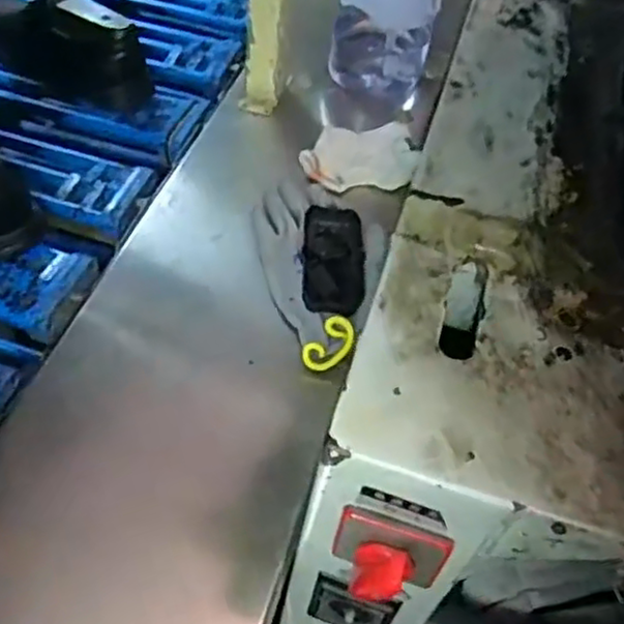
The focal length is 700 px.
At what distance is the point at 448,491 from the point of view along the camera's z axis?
0.341 meters

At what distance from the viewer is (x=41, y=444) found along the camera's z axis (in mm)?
505

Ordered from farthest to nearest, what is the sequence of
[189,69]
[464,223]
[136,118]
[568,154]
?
[189,69] → [136,118] → [568,154] → [464,223]

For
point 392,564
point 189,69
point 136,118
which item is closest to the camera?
point 392,564

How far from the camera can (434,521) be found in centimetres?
36.6

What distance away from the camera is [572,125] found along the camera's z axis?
55.8cm

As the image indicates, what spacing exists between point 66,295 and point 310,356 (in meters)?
0.239

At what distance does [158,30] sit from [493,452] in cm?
79.0

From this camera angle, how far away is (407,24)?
0.782m

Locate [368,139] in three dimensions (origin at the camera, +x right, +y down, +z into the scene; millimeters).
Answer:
(59, -183, 751)

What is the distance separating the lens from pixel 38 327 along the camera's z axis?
59.6cm

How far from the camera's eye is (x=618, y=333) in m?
0.415

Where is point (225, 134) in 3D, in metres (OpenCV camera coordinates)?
(-0.099, -0.200, 0.782)

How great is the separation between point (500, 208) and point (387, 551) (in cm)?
23.6

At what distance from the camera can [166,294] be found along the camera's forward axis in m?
0.598

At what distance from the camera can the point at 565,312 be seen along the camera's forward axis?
426mm

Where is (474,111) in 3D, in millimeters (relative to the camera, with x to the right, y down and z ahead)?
(124, -155, 555)

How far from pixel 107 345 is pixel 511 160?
340 mm

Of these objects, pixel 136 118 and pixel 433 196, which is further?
pixel 136 118

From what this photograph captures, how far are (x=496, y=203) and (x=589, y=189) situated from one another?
0.075 m

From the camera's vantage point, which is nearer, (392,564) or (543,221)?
(392,564)

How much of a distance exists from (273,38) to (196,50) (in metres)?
0.215

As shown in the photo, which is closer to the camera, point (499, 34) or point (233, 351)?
point (233, 351)
